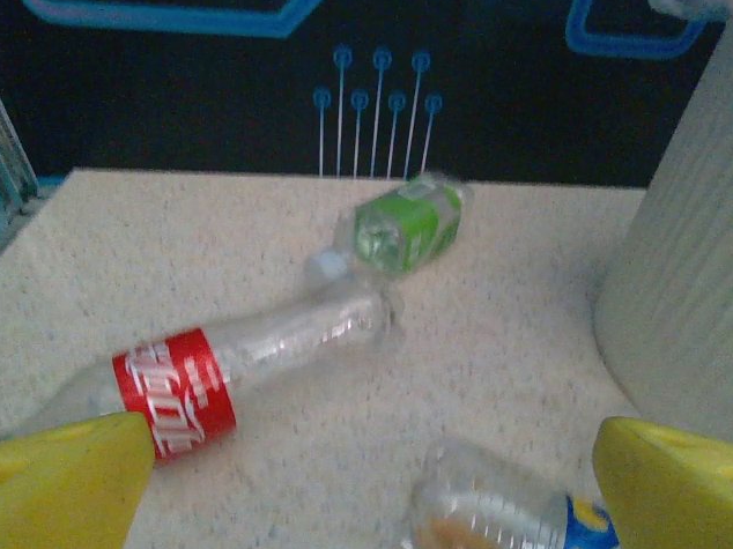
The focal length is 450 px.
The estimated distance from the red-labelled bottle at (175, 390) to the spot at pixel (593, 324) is 29 cm.
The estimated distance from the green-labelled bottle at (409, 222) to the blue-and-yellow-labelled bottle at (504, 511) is 21 cm.
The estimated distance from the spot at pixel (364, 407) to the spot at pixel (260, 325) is 8 cm.
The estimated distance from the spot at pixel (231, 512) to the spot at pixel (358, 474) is 7 cm.
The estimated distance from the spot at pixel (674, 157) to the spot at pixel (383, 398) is 22 cm.
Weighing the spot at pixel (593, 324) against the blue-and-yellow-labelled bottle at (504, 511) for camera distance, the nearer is the blue-and-yellow-labelled bottle at (504, 511).
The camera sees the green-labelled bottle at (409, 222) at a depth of 34 cm.
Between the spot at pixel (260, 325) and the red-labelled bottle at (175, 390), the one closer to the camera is the red-labelled bottle at (175, 390).
